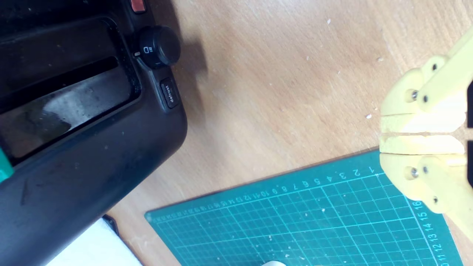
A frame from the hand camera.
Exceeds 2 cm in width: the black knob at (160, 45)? yes
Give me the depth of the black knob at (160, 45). 229 mm
